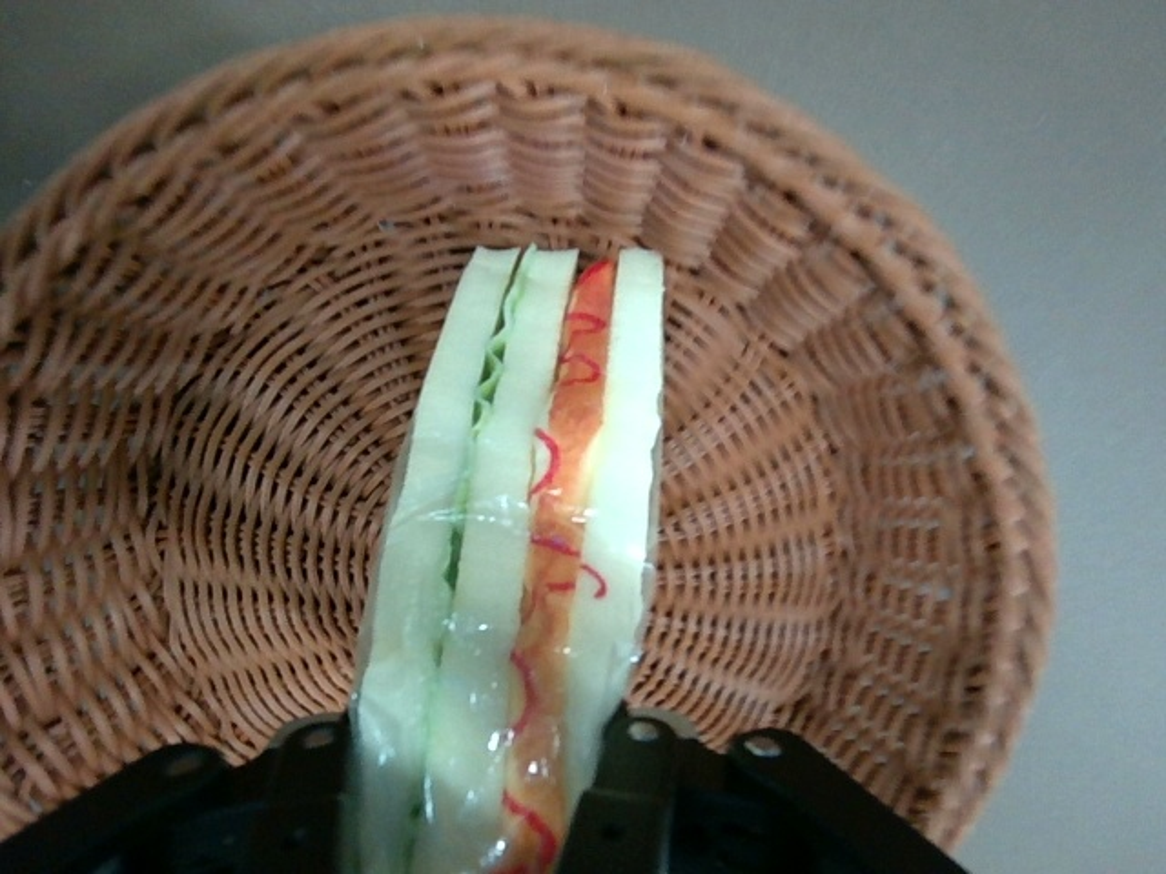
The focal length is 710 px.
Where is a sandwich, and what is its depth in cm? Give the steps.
Location: (538, 548)
Edge pixels: (380, 536), (648, 590)
Apparent span = sqrt((648 - 380)**2 + (590 - 536)**2) = 273 px
Actual span ~ 4.9 cm
Distance = focal length * actual span / apparent span = 710 * 4.9 / 273 = 12.7 cm
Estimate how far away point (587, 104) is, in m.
0.16
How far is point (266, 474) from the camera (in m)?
0.21
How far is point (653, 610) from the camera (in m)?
0.23
